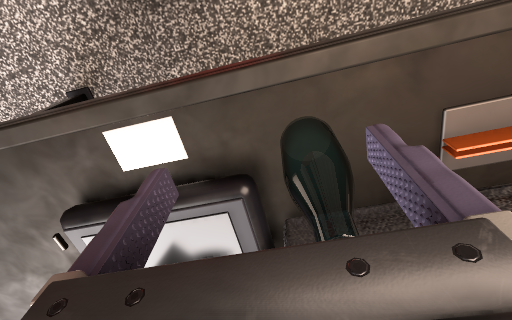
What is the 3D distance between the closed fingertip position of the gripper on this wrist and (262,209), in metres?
0.18

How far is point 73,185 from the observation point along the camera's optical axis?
35.0 centimetres

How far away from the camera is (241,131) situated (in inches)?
12.04

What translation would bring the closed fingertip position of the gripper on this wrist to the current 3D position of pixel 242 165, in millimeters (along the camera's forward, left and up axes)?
(174, 21, -5)

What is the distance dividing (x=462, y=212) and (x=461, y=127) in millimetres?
271

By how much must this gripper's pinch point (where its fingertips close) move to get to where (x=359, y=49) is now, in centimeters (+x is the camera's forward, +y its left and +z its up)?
(9.3, -8.9, 10.2)

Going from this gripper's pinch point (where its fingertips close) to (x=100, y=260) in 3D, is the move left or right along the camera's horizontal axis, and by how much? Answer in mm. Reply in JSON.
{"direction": "left", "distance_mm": 61}

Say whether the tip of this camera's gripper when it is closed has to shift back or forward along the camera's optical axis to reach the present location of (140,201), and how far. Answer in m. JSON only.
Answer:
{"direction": "back", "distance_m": 0.025}

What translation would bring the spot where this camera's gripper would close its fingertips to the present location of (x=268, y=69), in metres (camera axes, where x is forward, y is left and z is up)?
(0.105, -0.007, 0.088)

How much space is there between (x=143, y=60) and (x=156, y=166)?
826mm

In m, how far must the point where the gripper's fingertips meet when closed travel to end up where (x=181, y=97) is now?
0.16

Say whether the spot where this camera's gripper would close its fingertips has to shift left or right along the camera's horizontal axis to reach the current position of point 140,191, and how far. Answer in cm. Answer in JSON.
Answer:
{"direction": "left", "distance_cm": 6.3}

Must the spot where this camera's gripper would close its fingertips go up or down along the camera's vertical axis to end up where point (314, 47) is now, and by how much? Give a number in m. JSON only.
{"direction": "up", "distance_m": 0.109}

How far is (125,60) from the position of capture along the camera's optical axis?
3.300 ft

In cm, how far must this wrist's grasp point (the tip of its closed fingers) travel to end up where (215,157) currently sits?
17.9

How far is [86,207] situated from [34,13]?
3.287 ft

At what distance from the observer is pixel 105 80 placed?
1044 millimetres

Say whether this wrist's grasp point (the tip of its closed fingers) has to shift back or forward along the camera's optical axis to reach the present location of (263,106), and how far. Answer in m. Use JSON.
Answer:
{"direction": "forward", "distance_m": 0.138}

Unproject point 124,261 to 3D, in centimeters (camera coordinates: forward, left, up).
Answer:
(10.6, 5.2, -4.0)

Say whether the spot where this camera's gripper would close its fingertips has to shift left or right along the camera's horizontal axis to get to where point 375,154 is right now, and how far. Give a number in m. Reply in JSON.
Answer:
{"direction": "right", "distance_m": 0.053}
